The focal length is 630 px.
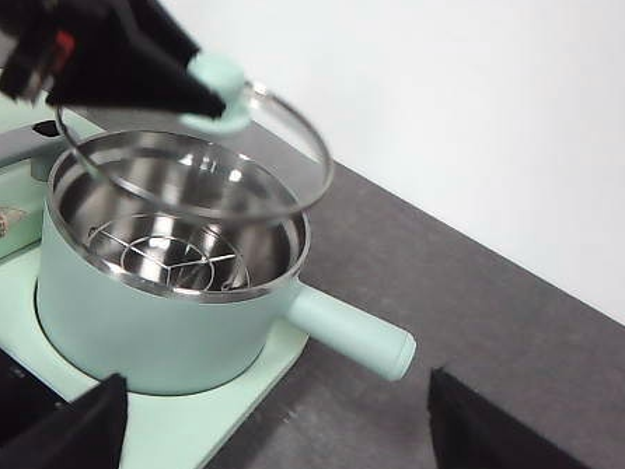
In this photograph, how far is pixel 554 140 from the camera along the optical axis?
68.9 cm

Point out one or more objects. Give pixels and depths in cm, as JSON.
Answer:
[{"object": "open steamer", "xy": [170, 293], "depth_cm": 31.4}]

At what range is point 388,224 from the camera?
0.719 m

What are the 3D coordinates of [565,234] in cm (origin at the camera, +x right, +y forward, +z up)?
(27.9, 71.8, 0.0)

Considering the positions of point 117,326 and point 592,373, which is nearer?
point 117,326

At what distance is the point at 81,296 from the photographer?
32.9 cm

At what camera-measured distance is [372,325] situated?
0.378m

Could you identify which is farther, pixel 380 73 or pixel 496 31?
pixel 380 73

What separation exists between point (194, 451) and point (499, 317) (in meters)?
0.397

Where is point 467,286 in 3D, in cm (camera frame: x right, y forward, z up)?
(16.2, 67.4, -5.5)

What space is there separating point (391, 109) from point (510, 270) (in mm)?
230

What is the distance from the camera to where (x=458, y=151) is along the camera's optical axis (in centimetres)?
73.6

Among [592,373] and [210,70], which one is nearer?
[210,70]

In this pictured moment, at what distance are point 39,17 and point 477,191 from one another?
0.555 m

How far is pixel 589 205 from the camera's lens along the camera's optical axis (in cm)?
69.7

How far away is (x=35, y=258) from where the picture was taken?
16.22 inches

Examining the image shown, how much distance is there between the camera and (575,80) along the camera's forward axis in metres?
0.659

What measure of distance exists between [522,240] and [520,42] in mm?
218
